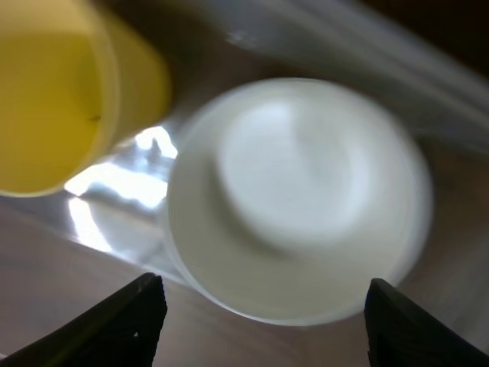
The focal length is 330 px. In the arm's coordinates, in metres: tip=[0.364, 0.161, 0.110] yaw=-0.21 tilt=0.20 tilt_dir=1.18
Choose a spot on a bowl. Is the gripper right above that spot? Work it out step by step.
Bowl: pixel (294, 199)
Spot straight below the gripper: (255, 192)
Offset right in the image ≈ 0.027 m
Offset up in the image ≈ -0.005 m
Image right, in the arm's axes = (cos(yaw), sin(yaw)) = (cos(-0.21), sin(-0.21)) = (0.978, -0.208)
Image up, in the arm's axes = (-sin(yaw), cos(yaw)) = (0.208, 0.978)
Move = offset right * image right + offset up * image up = 0.027 * (0.978, -0.208) + (-0.005) * (0.208, 0.978) = (0.025, -0.011) m
New position = tip + move = (0.364, 0.161) + (0.025, -0.011) = (0.389, 0.150) m
Length of the move = sqrt(0.025^2 + (-0.011)^2) = 0.027 m
Lined up (within 0.02 m)? 0.027 >= 0.02, so no
